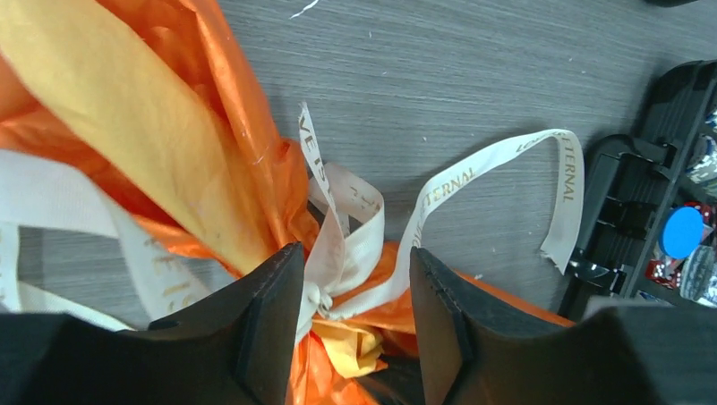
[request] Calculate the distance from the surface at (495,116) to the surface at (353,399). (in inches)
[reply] 9.0 inches
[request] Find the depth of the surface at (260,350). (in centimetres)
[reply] 8.6 centimetres
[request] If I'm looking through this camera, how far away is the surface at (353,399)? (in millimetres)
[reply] 235 millimetres
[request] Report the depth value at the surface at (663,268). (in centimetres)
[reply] 35.6 centimetres
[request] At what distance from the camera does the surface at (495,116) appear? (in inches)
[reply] 11.9 inches
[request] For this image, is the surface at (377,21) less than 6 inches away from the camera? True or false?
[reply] False
